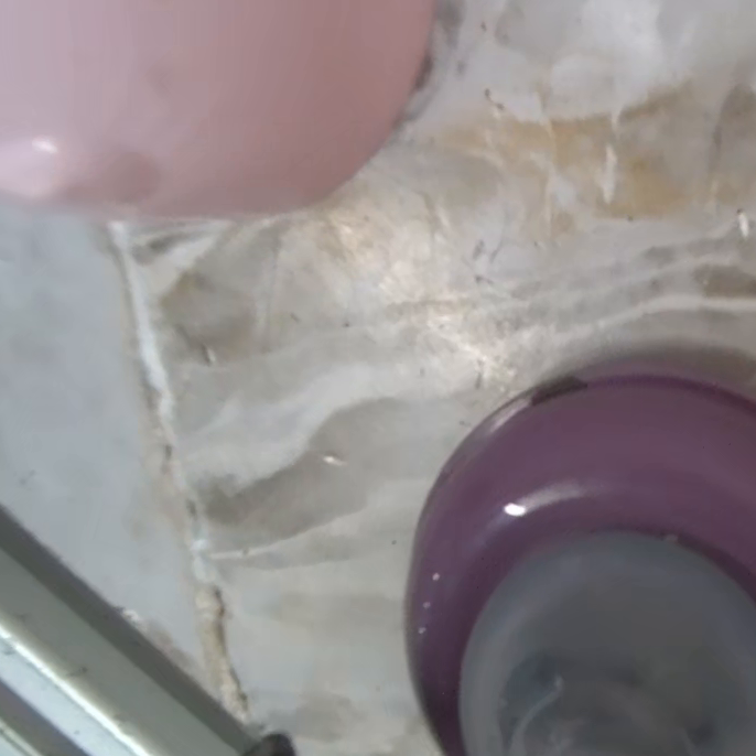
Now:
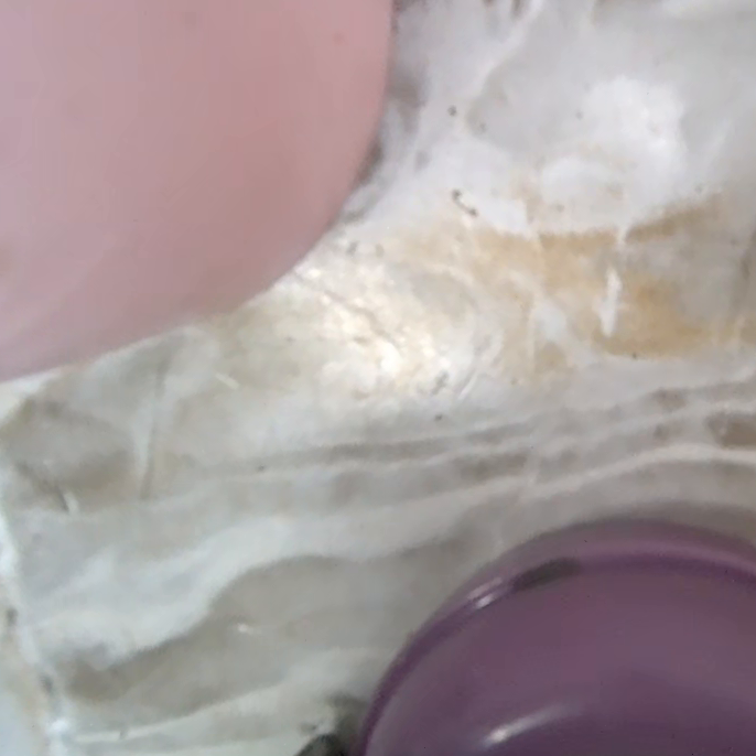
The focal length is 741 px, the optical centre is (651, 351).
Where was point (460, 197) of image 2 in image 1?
[490, 95]
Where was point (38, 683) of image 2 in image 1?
[185, 507]
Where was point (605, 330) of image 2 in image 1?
[606, 197]
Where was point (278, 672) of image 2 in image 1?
[360, 500]
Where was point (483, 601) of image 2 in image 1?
[508, 414]
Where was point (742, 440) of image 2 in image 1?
[723, 289]
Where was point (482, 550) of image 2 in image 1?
[513, 389]
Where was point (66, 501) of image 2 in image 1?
[208, 355]
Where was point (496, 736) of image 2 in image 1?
[514, 510]
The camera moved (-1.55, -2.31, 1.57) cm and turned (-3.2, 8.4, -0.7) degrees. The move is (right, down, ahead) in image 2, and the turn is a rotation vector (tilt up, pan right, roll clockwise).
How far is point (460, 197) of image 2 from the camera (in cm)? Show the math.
Same point in image 1: (490, 95)
Lens distortion: small, but non-square pixels can throw off triangulation
Depth by eye ≈ 7.8 cm
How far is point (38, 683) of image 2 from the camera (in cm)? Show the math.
Same point in image 1: (185, 507)
Lens distortion: small, but non-square pixels can throw off triangulation
Depth by eye ≈ 9.4 cm
